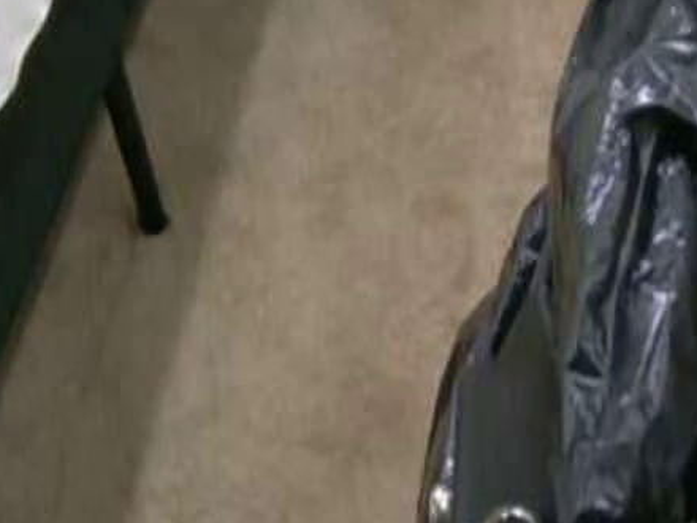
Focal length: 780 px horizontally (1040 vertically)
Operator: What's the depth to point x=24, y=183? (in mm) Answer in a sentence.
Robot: Seen from the camera, point x=24, y=183 lies at a depth of 541 millimetres.
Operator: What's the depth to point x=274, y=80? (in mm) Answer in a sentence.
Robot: Seen from the camera, point x=274, y=80 lies at a depth of 963 millimetres.
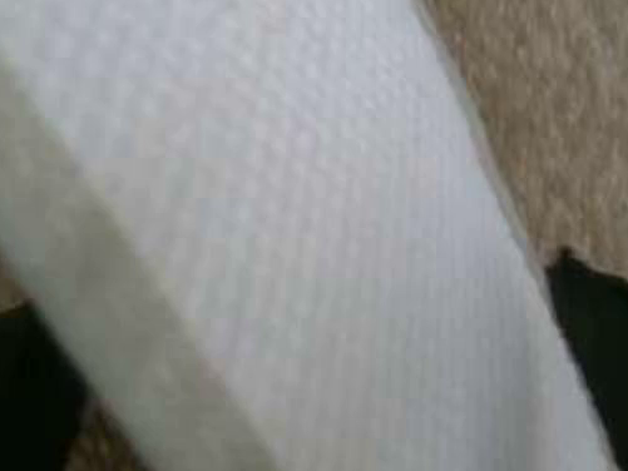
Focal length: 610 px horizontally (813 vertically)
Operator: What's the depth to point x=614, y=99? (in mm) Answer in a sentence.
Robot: Seen from the camera, point x=614, y=99 lies at a depth of 152 millimetres.
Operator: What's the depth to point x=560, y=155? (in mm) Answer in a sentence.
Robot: Seen from the camera, point x=560, y=155 lies at a depth of 148 millimetres.
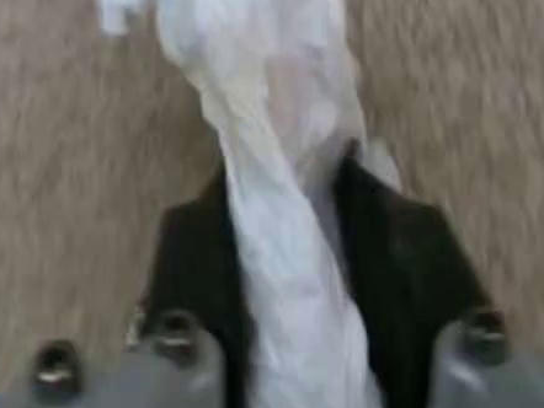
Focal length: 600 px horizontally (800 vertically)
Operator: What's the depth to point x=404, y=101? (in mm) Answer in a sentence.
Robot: Seen from the camera, point x=404, y=101 lies at a depth of 143 millimetres.
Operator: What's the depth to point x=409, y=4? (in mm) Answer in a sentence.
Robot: Seen from the camera, point x=409, y=4 lies at a depth of 151 millimetres.
